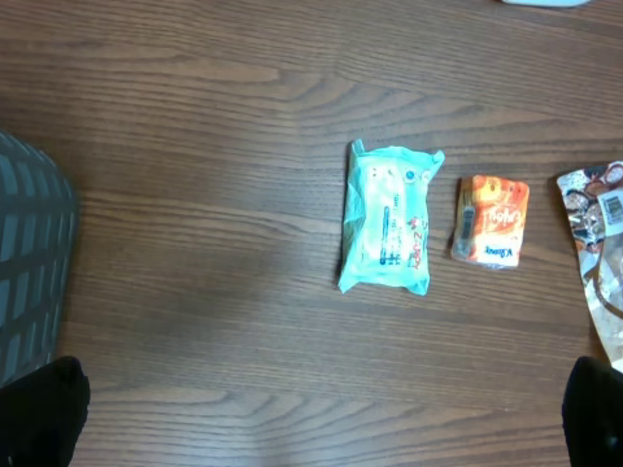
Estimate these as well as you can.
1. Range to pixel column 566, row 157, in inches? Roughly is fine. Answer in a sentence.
Pixel column 566, row 157 appears at a camera distance of 16 in.
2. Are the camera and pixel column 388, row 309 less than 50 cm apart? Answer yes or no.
Yes
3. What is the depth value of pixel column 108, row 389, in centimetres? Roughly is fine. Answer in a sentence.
From the viewpoint of this photo, pixel column 108, row 389 is 36 cm away.
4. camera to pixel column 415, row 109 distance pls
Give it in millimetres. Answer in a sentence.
Seen from the camera, pixel column 415, row 109 lies at a depth of 378 mm.
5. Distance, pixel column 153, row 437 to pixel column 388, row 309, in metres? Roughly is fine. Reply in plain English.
Straight-line distance, pixel column 153, row 437 to pixel column 388, row 309: 0.24 m.
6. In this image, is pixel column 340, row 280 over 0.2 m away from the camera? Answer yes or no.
Yes
